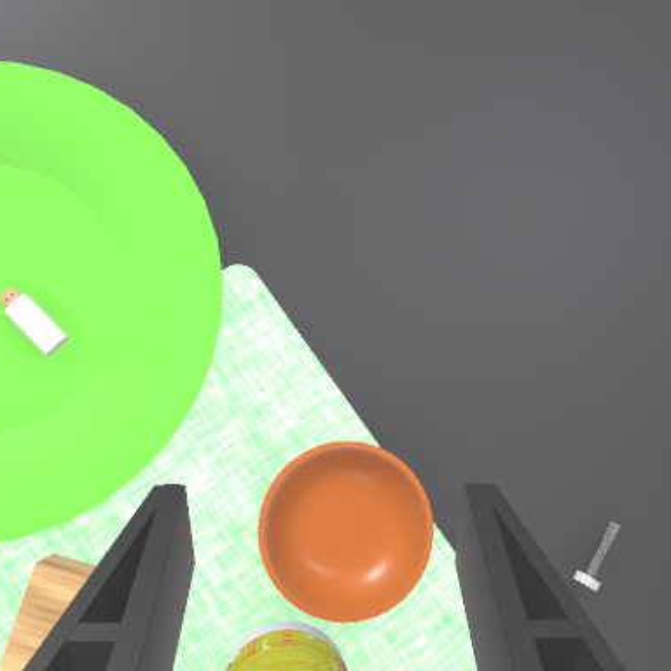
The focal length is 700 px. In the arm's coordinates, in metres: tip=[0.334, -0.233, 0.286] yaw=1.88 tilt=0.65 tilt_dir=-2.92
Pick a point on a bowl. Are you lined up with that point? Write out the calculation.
Bowl: pixel (345, 532)
Going straight down, the gripper lands at: (292, 462)
Error right in the image ≈ 0.027 m
Error up in the image ≈ -0.035 m
Image right, in the arm's axes = (cos(yaw), sin(yaw)) = (cos(1.88), sin(1.88)) = (-0.304, 0.953)
Image up, in the arm's axes = (-sin(yaw), cos(yaw)) = (-0.953, -0.304)
Move = error right * image right + error up * image up = 0.027 * (-0.304, 0.953) + (-0.035) * (-0.953, -0.304) = (0.025, 0.036) m
New position = tip + move = (0.334, -0.233) + (0.025, 0.036) = (0.359, -0.197) m
Length of the move = sqrt(0.025^2 + 0.036^2) = 0.044 m
Lined up (within 0.02 m)? 0.044 >= 0.02, so no
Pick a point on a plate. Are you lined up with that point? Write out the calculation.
Plate: pixel (65, 242)
Going straight down, the gripper lands at: (292, 462)
Error right in the image ≈ -0.112 m
Error up in the image ≈ 0.107 m
Image right, in the arm's axes = (cos(yaw), sin(yaw)) = (cos(1.88), sin(1.88)) = (-0.304, 0.953)
Image up, in the arm's axes = (-sin(yaw), cos(yaw)) = (-0.953, -0.304)
Move = error right * image right + error up * image up = -0.112 * (-0.304, 0.953) + 0.107 * (-0.953, -0.304) = (-0.068, -0.139) m
New position = tip + move = (0.334, -0.233) + (-0.068, -0.139) = (0.266, -0.372) m
Length of the move = sqrt((-0.068)^2 + (-0.139)^2) = 0.155 m
Lined up (within 0.02 m)? 0.155 >= 0.02, so no
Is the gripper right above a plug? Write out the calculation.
Plug: pixel (34, 322)
Going straight down, the gripper lands at: (292, 462)
Error right in the image ≈ -0.122 m
Error up in the image ≈ 0.065 m
Image right, in the arm's axes = (cos(yaw), sin(yaw)) = (cos(1.88), sin(1.88)) = (-0.304, 0.953)
Image up, in the arm's axes = (-sin(yaw), cos(yaw)) = (-0.953, -0.304)
Move = error right * image right + error up * image up = -0.122 * (-0.304, 0.953) + 0.065 * (-0.953, -0.304) = (-0.025, -0.136) m
New position = tip + move = (0.334, -0.233) + (-0.025, -0.136) = (0.309, -0.369) m
Length of the move = sqrt((-0.025)^2 + (-0.136)^2) = 0.138 m
Lined up (within 0.02 m)? 0.138 >= 0.02, so no
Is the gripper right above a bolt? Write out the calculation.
Bolt: pixel (598, 560)
Going straight down, the gripper lands at: (292, 462)
Error right in the image ≈ 0.151 m
Error up in the image ≈ -0.048 m
Image right, in the arm's axes = (cos(yaw), sin(yaw)) = (cos(1.88), sin(1.88)) = (-0.304, 0.953)
Image up, in the arm's axes = (-sin(yaw), cos(yaw)) = (-0.953, -0.304)
Move = error right * image right + error up * image up = 0.151 * (-0.304, 0.953) + (-0.048) * (-0.953, -0.304) = (0.000, 0.158) m
New position = tip + move = (0.334, -0.233) + (0.000, 0.158) = (0.334, -0.075) m
Length of the move = sqrt(0.000^2 + 0.158^2) = 0.158 m
Lined up (within 0.02 m)? 0.158 >= 0.02, so no
